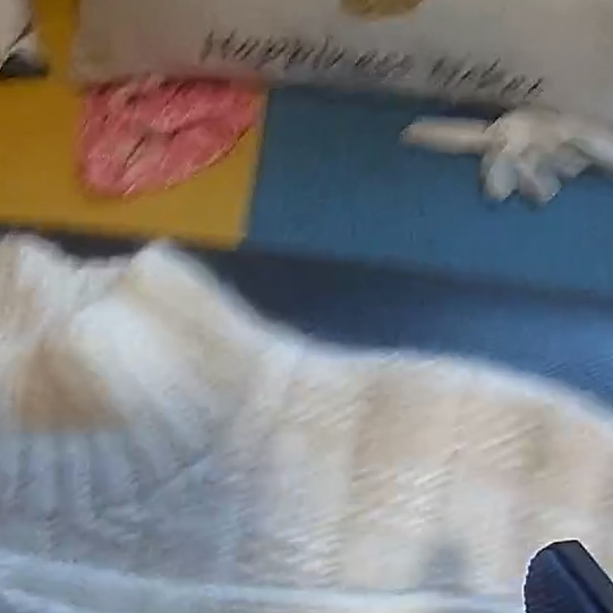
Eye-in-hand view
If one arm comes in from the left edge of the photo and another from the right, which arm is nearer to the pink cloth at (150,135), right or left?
left

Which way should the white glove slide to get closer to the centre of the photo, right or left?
left

